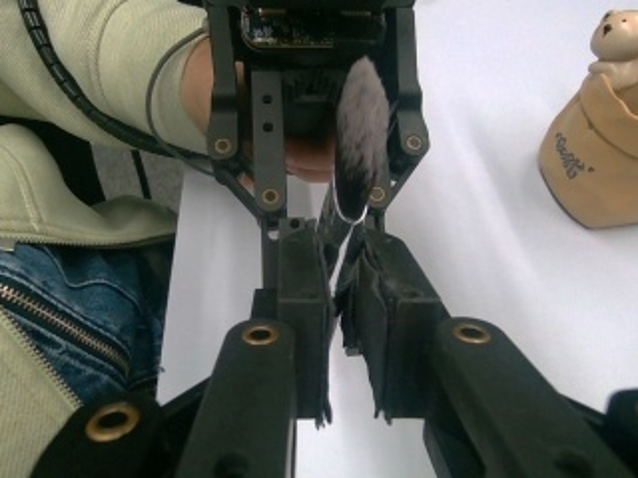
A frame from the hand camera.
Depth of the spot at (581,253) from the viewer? 25.9 centimetres.
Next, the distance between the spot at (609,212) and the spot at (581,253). 2.8 centimetres.
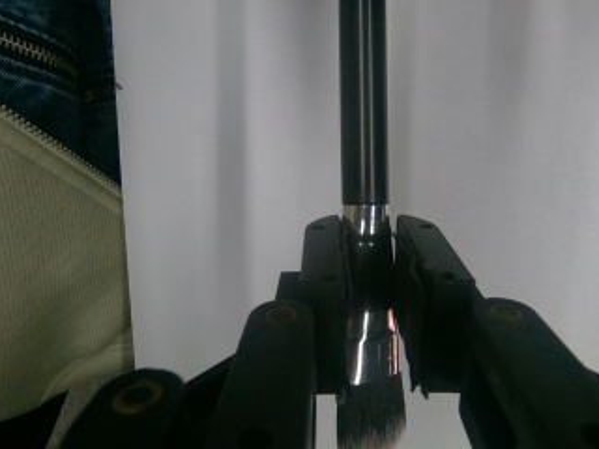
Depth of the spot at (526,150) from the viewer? 19.6 centimetres.
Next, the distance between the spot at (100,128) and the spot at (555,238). 24.8 centimetres.
